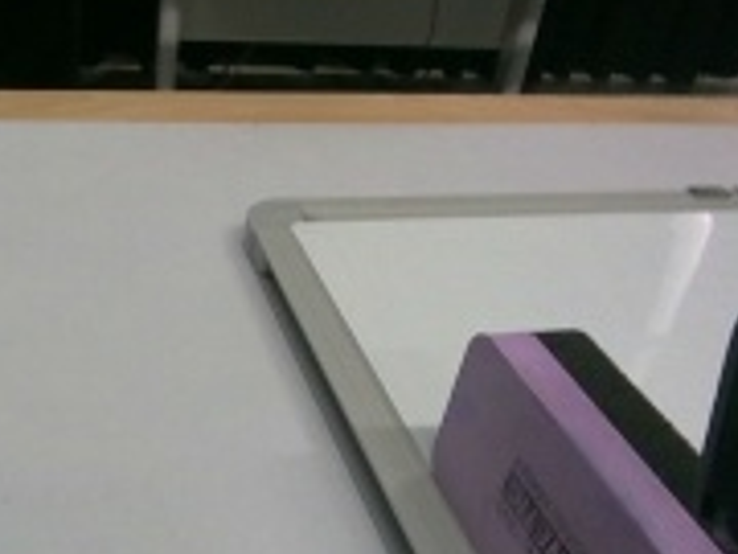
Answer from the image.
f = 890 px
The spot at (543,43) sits 259.9 centimetres from the camera.
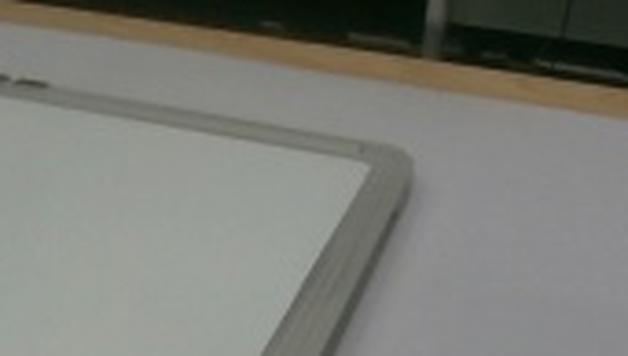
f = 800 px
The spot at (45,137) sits 35.9 centimetres from the camera.
